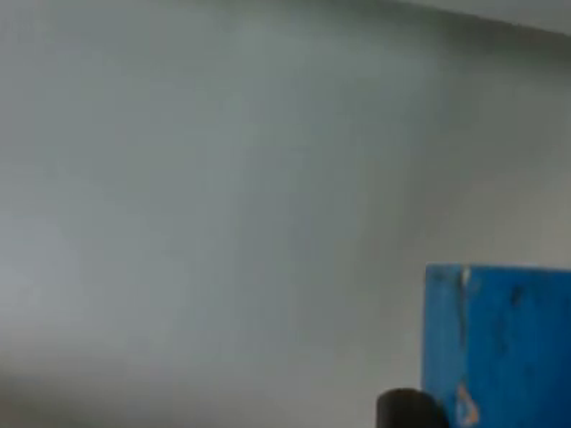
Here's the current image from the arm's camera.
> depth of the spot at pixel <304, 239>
31.9 centimetres.
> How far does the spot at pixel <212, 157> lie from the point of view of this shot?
That's 33.1 centimetres.
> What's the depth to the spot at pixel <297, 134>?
Looks like 33.0 centimetres.
